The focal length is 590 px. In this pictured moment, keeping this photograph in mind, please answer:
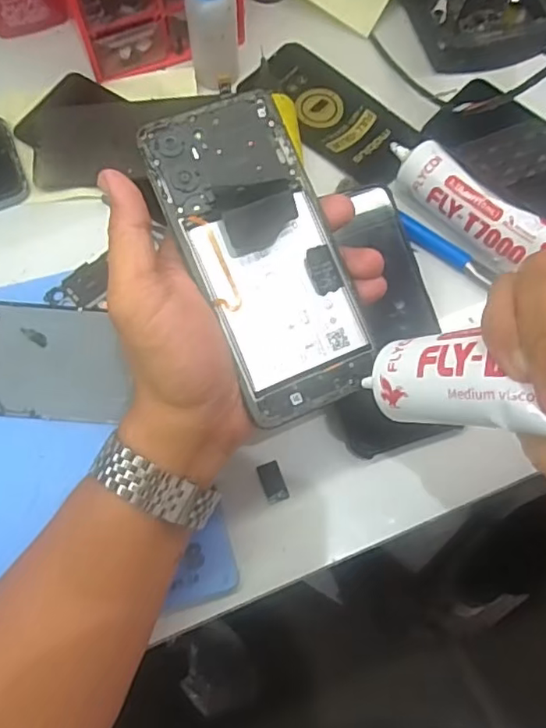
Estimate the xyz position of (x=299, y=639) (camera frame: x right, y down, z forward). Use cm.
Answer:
(2.2, 22.9, 49.3)

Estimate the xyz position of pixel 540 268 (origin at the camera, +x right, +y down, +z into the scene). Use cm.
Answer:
(9.6, -3.4, 21.3)

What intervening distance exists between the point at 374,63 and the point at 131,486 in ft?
1.273

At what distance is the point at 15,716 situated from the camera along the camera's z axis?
0.821ft

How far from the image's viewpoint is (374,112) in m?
0.454

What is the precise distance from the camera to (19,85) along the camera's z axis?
46.9cm

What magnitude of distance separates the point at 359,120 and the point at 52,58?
0.255 meters

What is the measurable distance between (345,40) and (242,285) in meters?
0.301

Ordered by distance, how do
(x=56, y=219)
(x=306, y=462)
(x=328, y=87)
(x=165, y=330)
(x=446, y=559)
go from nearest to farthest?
(x=165, y=330) → (x=306, y=462) → (x=56, y=219) → (x=328, y=87) → (x=446, y=559)

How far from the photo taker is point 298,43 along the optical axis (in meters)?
0.478

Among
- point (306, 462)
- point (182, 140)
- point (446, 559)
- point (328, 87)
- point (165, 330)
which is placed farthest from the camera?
point (446, 559)

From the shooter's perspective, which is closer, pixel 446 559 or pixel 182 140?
pixel 182 140

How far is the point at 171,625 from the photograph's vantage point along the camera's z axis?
1.052 ft

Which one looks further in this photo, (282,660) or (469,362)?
(282,660)

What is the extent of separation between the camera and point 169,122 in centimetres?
30.4

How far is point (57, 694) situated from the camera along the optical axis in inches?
10.20

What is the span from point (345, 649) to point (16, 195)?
0.438 metres

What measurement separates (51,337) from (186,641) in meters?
0.278

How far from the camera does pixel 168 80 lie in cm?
45.1

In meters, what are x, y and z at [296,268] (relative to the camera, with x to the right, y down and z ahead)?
(0.012, -0.049, 0.305)

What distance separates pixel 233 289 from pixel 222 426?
0.068 m

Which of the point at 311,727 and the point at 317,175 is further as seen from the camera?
the point at 311,727

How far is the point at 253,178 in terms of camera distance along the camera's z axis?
306 millimetres
